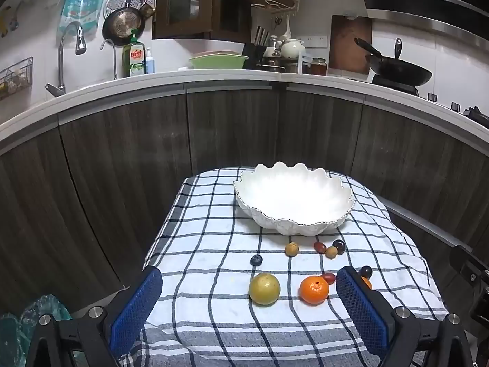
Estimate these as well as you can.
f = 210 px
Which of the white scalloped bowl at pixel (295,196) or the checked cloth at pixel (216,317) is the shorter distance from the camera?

The checked cloth.

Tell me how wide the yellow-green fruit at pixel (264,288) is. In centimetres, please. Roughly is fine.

5 centimetres.

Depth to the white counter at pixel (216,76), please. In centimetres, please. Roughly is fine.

59 centimetres.

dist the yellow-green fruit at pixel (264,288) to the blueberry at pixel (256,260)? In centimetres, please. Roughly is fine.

8 centimetres.

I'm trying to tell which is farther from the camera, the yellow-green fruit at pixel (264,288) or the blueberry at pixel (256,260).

The blueberry.

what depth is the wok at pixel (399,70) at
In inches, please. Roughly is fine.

21 inches.

